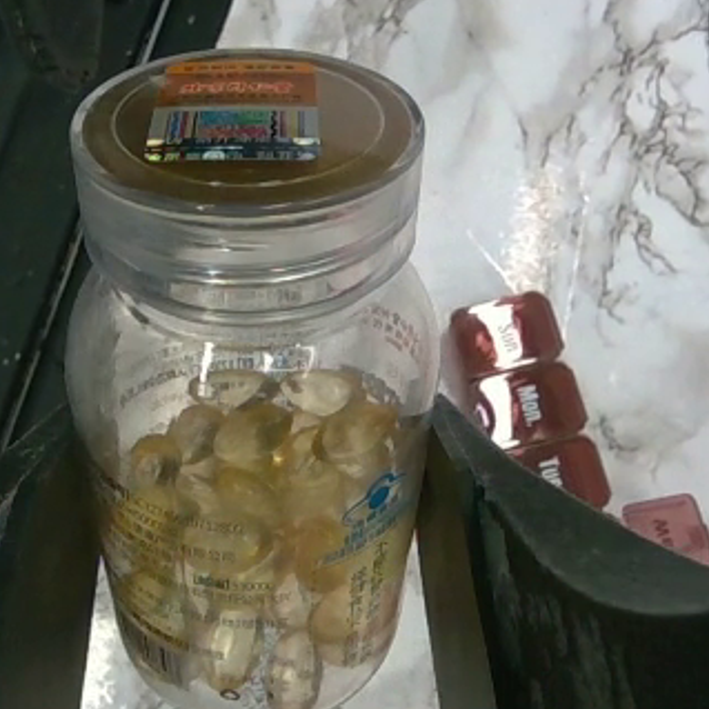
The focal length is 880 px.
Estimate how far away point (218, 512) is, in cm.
10.7
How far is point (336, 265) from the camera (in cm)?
9.1
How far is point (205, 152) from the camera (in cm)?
9.0
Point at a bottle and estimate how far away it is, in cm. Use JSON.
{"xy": [254, 354], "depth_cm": 9.7}
